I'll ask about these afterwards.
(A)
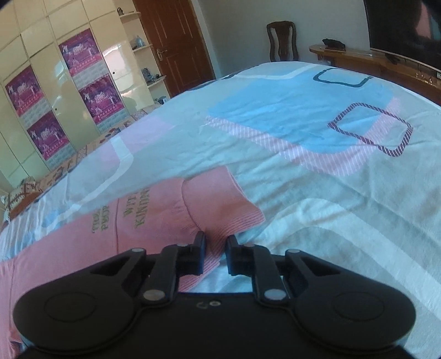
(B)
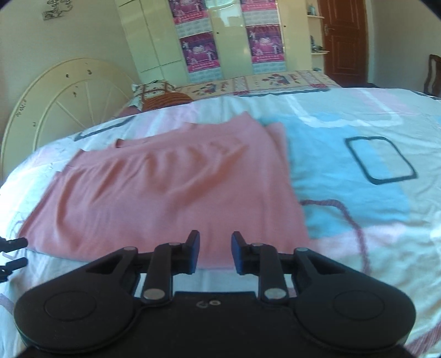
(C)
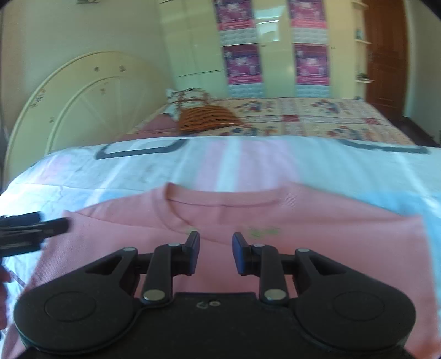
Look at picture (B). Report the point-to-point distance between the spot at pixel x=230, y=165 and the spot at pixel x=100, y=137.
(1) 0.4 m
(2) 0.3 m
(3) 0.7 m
1
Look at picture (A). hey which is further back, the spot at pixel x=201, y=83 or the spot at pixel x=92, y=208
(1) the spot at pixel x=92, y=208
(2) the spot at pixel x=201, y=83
2
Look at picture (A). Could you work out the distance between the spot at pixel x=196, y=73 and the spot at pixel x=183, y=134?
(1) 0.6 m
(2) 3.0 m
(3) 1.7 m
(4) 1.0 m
2
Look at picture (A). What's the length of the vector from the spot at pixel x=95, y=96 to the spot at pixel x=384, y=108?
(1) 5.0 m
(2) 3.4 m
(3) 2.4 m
3
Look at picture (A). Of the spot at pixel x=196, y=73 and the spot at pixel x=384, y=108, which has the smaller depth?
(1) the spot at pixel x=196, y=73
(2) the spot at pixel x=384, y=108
2
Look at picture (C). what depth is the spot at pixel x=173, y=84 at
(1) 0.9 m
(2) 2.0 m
2
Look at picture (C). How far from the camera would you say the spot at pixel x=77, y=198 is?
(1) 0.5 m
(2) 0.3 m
2
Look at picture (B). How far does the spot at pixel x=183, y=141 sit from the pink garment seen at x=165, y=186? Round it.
0.1 m
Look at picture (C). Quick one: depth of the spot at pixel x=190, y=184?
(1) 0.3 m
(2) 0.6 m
1
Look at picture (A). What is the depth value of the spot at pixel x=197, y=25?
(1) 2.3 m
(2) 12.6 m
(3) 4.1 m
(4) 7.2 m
1
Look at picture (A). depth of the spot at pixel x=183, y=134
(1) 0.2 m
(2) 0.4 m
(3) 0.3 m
3
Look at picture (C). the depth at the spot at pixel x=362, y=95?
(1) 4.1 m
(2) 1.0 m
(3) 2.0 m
3
